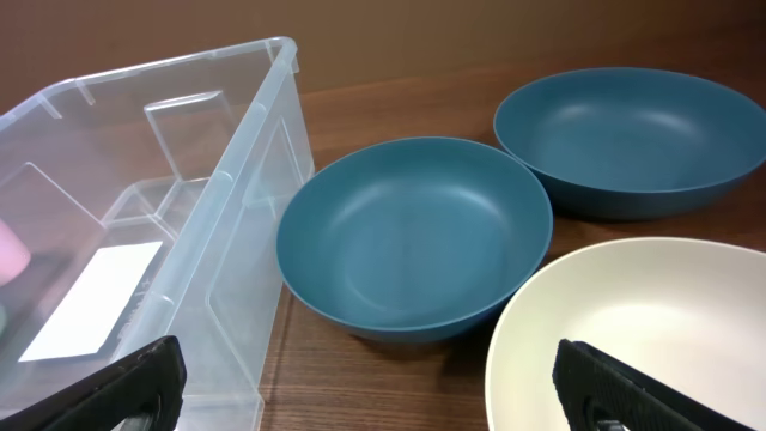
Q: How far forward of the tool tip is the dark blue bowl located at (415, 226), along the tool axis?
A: 23.3cm
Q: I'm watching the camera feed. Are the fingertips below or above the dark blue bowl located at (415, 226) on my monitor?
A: below
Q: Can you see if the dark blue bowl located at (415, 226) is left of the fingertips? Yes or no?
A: no
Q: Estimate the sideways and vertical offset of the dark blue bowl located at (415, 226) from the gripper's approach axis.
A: 3.0cm to the right / 8.0cm down
